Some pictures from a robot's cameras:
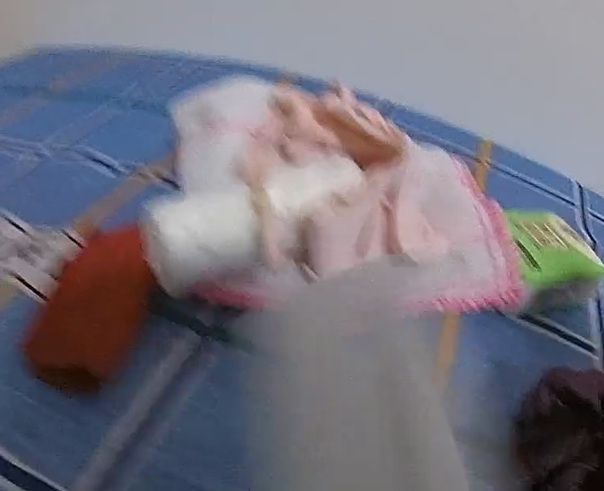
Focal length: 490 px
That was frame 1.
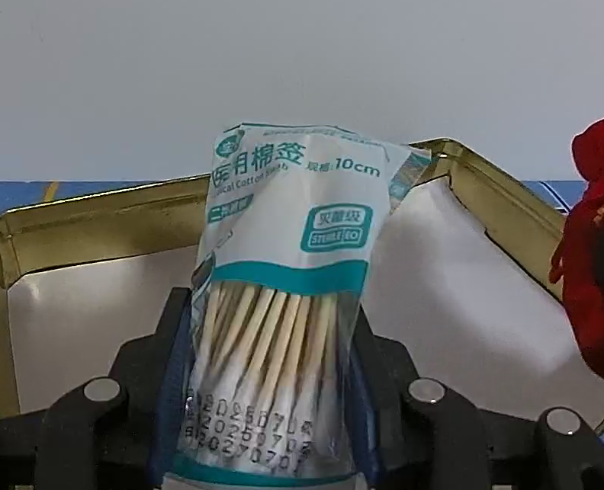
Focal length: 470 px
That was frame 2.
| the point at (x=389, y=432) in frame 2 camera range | 7 cm. |
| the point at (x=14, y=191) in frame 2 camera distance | 28 cm. |
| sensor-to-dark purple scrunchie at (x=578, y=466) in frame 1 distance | 12 cm. |
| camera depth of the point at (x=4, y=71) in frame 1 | 40 cm. |
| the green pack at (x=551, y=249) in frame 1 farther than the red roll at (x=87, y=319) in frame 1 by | 5 cm. |
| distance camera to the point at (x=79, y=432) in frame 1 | 13 cm. |
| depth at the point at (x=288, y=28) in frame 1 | 38 cm. |
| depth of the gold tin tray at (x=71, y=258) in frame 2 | 21 cm. |
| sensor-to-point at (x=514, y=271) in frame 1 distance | 19 cm. |
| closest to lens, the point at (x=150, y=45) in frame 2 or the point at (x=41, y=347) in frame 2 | The point at (x=41, y=347) in frame 2. |
